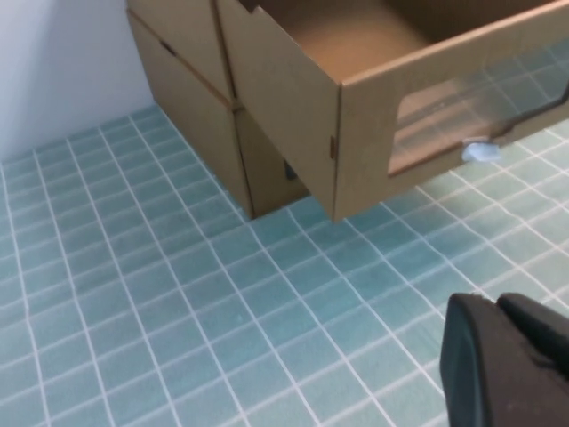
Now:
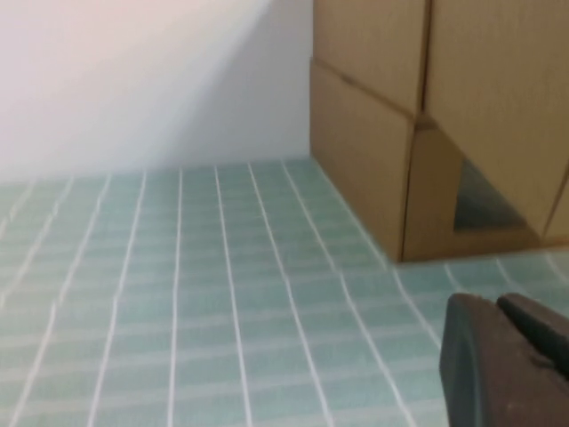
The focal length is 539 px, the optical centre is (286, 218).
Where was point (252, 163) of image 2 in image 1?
[102, 126]
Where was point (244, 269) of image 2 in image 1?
[128, 256]
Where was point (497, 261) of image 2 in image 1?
hidden
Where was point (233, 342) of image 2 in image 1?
[138, 332]
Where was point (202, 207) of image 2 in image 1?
[69, 194]
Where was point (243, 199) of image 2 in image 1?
[105, 174]
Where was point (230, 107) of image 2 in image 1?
[61, 78]
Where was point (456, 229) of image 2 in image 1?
[290, 179]
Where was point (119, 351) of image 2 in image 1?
[48, 369]
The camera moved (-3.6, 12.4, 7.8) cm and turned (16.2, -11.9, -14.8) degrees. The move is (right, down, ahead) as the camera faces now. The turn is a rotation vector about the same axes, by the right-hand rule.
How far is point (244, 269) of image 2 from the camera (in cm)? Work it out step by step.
In image 1: (128, 256)
Lens distortion: small
Corrected for the turn = (128, 256) rotated by (-16.2, 11.9, 14.8) degrees = (214, 382)
Parallax in y = 382 − 269 = 113 px
Pixels from centre = 382 − 218 = 164 px
Depth = (focal length × move down − pixels from centre × move ahead) / parallax = (539 × 12.4 − 164 × 7.8) / 113 = (6683.6 − 1279.2) / 113 = 5404.4 / 113 = 47.8 cm
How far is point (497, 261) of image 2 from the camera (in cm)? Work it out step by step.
In image 1: hidden, so can't triangulate
Depth ≈ 47.9 cm
